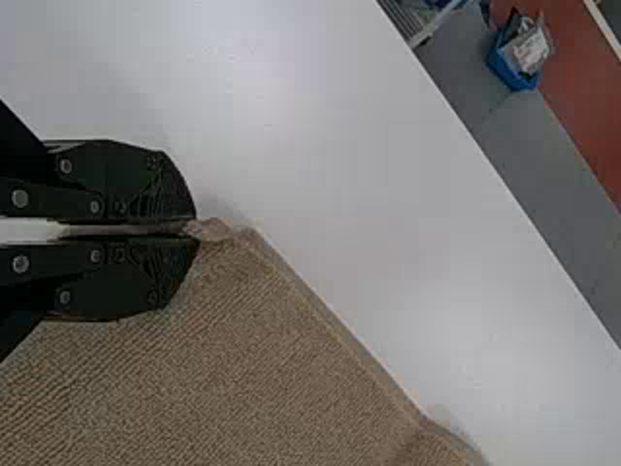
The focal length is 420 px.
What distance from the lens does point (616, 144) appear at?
6.248 feet

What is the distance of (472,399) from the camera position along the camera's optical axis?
0.25 meters

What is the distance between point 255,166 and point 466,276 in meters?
0.15

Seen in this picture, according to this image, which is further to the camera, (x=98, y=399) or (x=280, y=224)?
(x=280, y=224)

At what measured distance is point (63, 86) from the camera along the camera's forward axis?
0.637 feet

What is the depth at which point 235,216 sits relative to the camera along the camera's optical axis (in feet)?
0.70

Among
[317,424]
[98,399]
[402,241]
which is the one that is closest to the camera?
[98,399]

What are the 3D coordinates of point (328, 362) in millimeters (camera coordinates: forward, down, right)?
(218, 67, 10)

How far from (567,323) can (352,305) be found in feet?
0.60

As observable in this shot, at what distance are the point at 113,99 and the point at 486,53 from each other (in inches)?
68.34

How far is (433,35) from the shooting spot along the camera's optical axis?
4.893 feet

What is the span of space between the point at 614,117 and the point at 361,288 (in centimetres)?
232.7

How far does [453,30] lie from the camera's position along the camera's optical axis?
154.8 cm

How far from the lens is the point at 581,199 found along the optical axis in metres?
1.69

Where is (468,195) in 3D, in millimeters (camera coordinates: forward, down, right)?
(283, -26, 109)

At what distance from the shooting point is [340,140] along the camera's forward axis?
250 mm

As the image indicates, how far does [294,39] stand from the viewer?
250 mm

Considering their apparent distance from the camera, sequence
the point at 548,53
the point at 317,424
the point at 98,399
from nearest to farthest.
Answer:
the point at 98,399
the point at 317,424
the point at 548,53

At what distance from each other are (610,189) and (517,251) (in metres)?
1.94

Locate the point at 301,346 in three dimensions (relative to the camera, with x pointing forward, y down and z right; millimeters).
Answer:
(214, 58, -4)

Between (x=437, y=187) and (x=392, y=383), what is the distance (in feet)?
0.42

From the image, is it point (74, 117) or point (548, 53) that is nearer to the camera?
point (74, 117)

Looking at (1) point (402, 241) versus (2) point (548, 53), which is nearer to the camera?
(1) point (402, 241)
